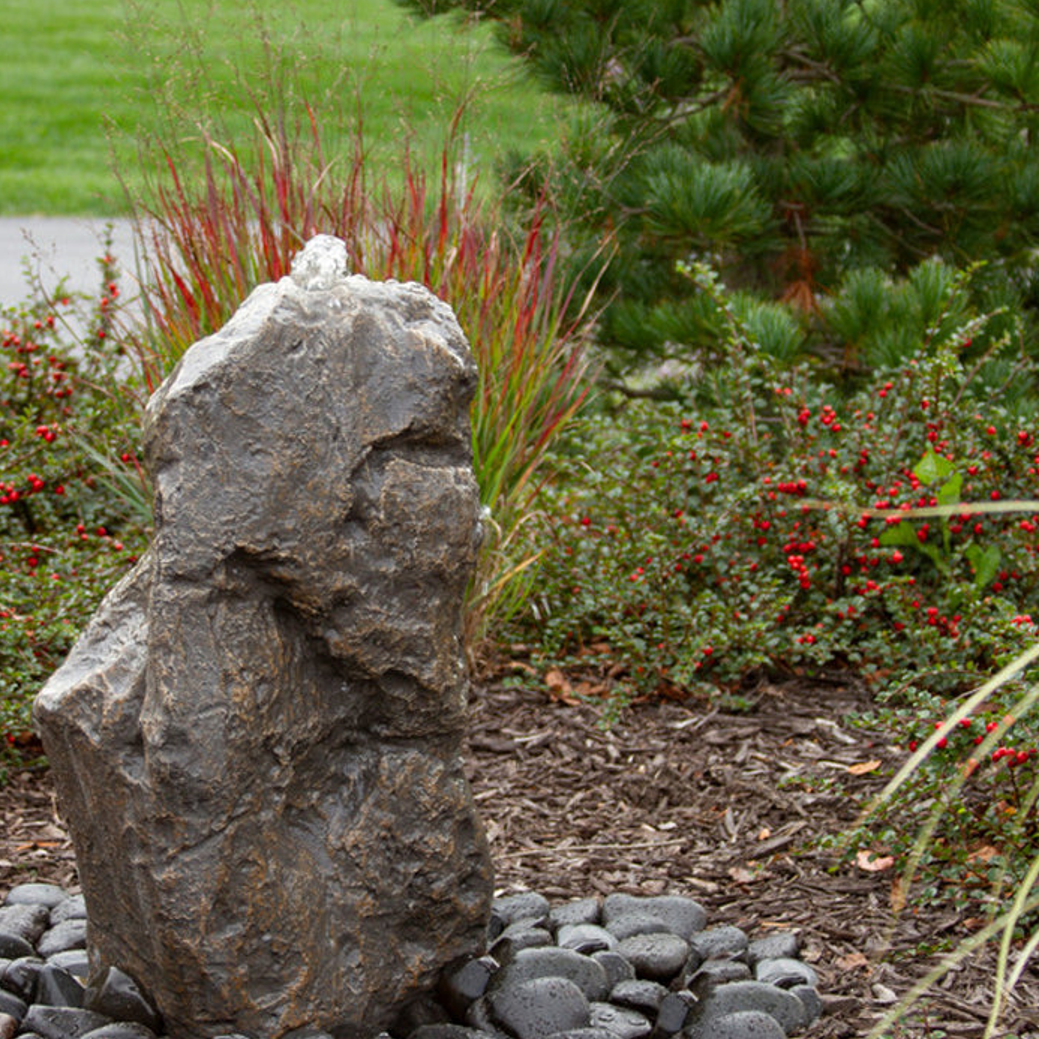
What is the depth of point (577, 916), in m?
3.549
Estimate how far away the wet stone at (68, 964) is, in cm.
334.2
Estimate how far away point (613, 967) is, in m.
3.271
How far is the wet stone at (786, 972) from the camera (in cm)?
320.9
